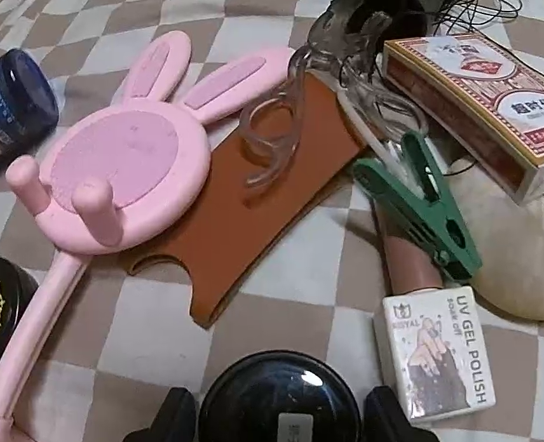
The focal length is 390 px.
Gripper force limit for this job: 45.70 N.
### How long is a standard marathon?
A standard marathon is about 42.2 kilometres long.

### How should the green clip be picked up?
Grip it gently across its sides and lift slowly so it doesn't drag the things beside it.

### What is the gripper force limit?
45.70 N

### Does the camera see point x=433, y=21 from a shorter distance than the green clip at x=421, y=205? Write 1 for yes and 0 for no.
0

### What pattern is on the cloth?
Checkered

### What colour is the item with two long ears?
Light pink

### How far into the scene is the pale stone at x=529, y=256, counting from the camera, in inches? Leave out the unit.
4.3

